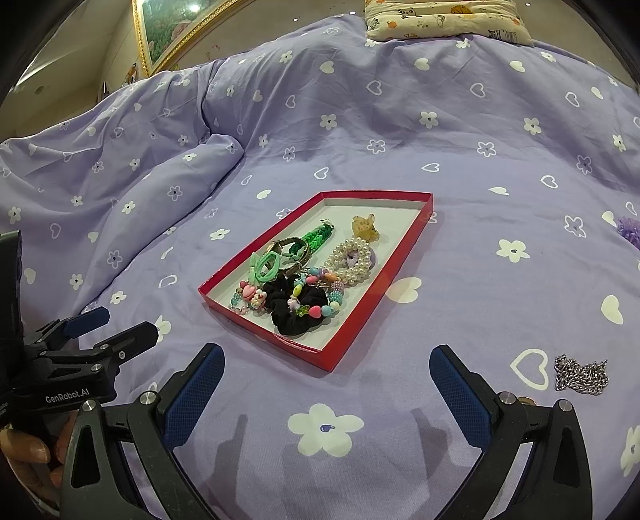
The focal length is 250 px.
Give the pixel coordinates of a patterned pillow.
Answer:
[444, 17]

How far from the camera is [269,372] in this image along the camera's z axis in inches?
7.22

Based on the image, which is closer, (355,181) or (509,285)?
(509,285)

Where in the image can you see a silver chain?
(582,376)

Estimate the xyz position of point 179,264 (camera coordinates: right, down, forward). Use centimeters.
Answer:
(-27.1, -1.8, 40.1)

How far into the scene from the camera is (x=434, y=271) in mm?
237

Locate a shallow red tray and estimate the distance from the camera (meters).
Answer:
(362, 317), 0.201 meters

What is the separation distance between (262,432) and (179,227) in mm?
587

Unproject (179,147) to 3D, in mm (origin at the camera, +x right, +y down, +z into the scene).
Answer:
(-552, -478, 719)

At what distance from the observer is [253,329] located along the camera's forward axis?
0.738 ft

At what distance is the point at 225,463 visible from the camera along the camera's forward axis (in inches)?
4.33

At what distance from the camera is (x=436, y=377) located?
3.78 inches

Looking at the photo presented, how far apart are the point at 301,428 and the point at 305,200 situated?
42.1 cm

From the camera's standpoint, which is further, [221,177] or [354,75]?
[221,177]

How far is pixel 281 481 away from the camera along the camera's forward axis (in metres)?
0.098

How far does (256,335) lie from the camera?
234 mm

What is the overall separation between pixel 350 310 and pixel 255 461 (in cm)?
15.6

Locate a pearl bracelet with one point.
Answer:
(352, 260)

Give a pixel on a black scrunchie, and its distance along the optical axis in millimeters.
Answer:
[294,315], 222 millimeters

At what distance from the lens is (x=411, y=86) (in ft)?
1.347

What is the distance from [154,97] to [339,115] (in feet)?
2.387
